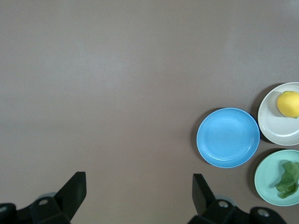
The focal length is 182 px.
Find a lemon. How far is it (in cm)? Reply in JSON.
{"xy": [288, 103], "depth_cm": 51.2}
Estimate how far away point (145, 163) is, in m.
0.620
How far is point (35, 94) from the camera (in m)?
0.599
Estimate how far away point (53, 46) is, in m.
0.573
